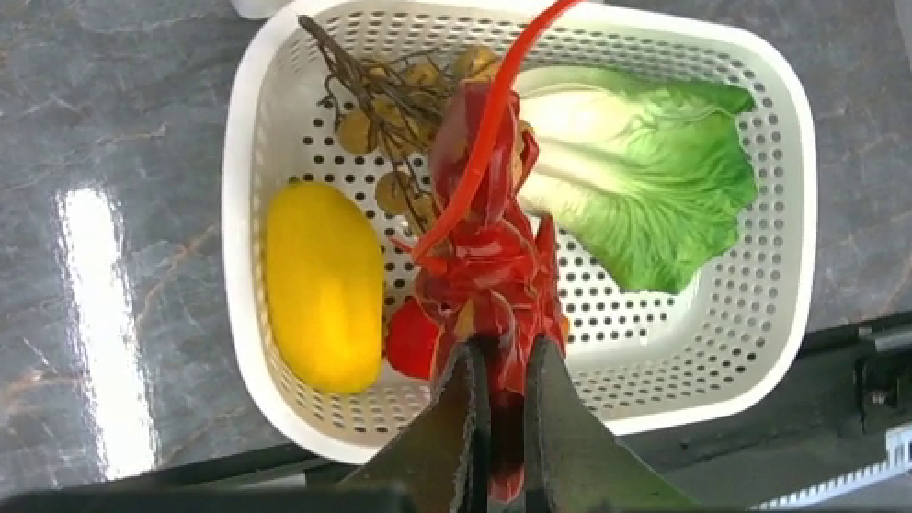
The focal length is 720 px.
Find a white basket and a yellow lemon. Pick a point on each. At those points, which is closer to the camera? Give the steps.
White basket: at (254, 114), depth ≈ 32.5 cm
Yellow lemon: at (322, 280), depth ≈ 37.3 cm
Compare the depths: 32.5 < 37.3
Closer: white basket
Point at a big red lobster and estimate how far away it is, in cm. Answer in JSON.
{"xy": [482, 250], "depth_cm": 15.2}
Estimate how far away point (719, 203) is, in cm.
42.7
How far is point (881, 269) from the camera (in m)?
0.629
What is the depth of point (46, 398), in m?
0.376
